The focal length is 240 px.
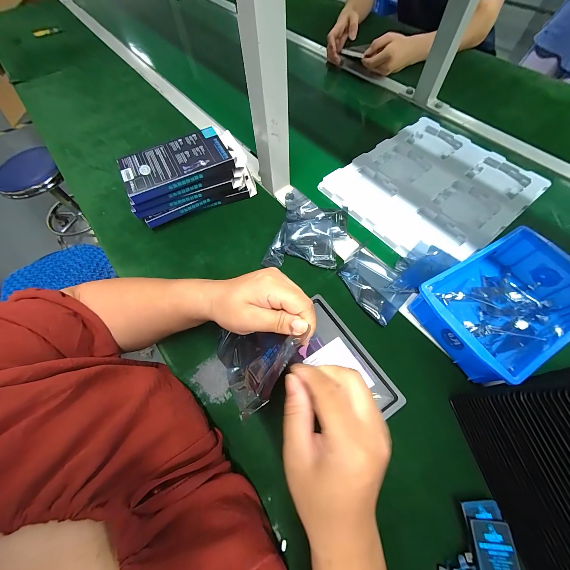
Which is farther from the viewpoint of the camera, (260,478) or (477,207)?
(477,207)

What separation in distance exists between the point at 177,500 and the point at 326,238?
34.7 cm

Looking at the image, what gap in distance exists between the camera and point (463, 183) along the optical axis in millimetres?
457

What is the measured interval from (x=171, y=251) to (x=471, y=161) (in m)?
0.590

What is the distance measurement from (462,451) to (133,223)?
57.8 cm

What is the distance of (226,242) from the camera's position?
1.399ft

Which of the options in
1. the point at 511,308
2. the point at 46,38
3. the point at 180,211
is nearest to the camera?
the point at 511,308

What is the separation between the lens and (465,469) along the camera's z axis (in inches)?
10.38

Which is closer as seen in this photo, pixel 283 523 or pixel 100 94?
pixel 283 523

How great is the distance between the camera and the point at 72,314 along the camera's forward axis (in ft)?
0.879

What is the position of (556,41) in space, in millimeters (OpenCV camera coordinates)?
(953, -856, 858)

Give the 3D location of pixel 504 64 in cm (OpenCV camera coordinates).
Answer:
(57.6, -57.8, 64.2)

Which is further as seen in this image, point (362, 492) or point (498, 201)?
point (498, 201)

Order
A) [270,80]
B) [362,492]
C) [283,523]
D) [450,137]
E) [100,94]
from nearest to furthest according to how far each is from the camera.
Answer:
[362,492] → [283,523] → [270,80] → [450,137] → [100,94]

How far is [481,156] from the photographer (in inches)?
19.09

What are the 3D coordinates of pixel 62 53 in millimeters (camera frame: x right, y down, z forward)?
(-755, -786, 831)

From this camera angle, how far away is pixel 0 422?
0.516ft

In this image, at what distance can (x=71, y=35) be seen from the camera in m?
0.854

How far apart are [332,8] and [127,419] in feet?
4.815

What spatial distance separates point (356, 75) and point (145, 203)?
2.247 feet

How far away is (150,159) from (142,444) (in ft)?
1.291

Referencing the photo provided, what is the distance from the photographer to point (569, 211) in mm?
425

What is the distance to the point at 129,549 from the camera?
15.9cm
